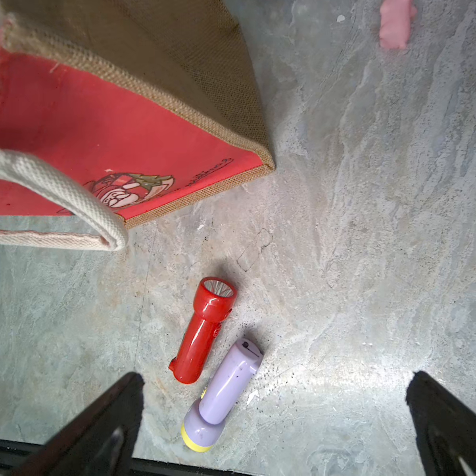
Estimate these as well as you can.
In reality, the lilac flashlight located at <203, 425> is 0.04 m wide.
